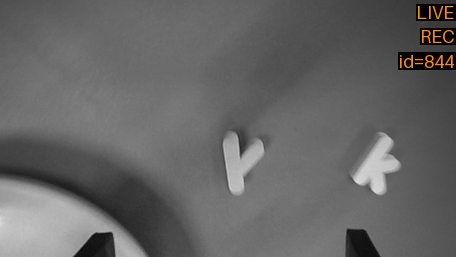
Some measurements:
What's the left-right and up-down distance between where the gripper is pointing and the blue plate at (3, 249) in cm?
Left: 13.6 cm and down: 3.4 cm.

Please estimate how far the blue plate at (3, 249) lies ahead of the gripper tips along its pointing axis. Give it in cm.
Approximately 5.6 cm.

